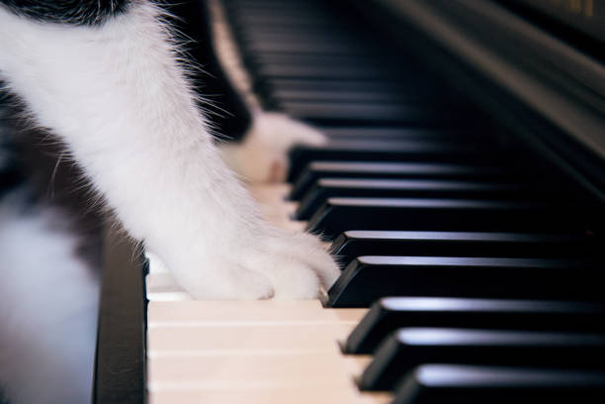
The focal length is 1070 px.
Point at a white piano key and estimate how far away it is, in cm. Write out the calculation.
Position in the image: (254, 370)
Edge pixels: (147, 372), (363, 368)
Span in pixels = √((363 - 147)² + (372 - 368)²) = 216 px
Actual span ≈ 5.2 cm
Depth = focal length × actual span / span in pixels = 1070 × 5.2 / 216 = 25.8 cm
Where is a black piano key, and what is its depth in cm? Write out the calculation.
Position in the image: (442, 215)
Edge pixels: (313, 215), (582, 219)
Span in pixels = √((582 - 313)² + (219 - 215)²) = 269 px
Actual span ≈ 8.4 cm
Depth = focal length × actual span / span in pixels = 1070 × 8.4 / 269 = 33.4 cm
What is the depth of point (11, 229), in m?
0.425
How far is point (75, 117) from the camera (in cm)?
30.7
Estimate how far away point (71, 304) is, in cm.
37.2
